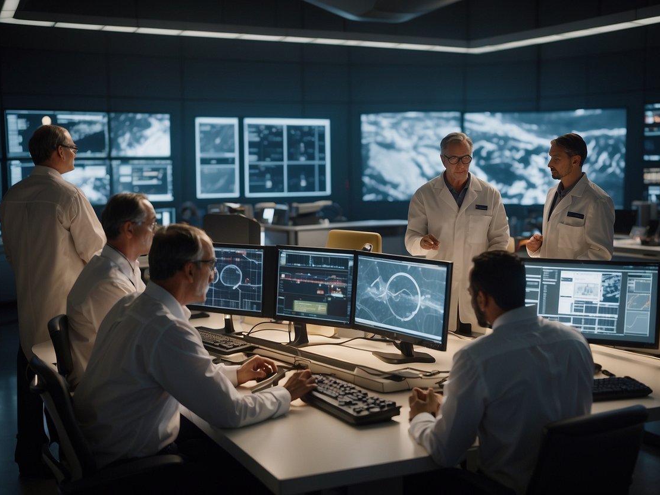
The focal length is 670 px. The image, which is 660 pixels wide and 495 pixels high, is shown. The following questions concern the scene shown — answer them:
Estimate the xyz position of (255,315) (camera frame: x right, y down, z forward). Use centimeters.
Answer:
(-33, 30, 298)

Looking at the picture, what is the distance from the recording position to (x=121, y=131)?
875 centimetres

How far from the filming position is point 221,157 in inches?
371

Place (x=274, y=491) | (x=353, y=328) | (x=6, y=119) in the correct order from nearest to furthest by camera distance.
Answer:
(x=274, y=491) < (x=353, y=328) < (x=6, y=119)

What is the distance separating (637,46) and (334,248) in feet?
24.8

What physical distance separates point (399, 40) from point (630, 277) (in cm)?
610

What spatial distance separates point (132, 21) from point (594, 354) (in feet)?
19.7

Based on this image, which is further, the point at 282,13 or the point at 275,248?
the point at 282,13

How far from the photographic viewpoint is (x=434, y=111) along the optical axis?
10126 mm

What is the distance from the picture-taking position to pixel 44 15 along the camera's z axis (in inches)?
270

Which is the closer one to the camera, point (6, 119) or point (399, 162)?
point (6, 119)

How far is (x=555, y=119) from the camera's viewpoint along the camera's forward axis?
9.44m

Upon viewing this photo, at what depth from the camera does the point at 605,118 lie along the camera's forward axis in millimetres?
8976

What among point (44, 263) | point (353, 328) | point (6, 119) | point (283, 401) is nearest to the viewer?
point (283, 401)

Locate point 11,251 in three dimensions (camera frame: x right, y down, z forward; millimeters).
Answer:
(-1634, 20, 3447)

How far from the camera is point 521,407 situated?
1.72m

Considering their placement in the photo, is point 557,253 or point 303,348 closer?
point 303,348

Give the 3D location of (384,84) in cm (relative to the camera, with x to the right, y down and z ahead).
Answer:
(82, -247, 1009)

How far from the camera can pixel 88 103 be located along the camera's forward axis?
852 centimetres

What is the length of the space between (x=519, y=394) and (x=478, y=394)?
0.35 ft

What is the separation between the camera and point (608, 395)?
215 centimetres

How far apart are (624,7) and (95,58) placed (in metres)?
6.68

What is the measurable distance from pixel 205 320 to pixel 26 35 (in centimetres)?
618
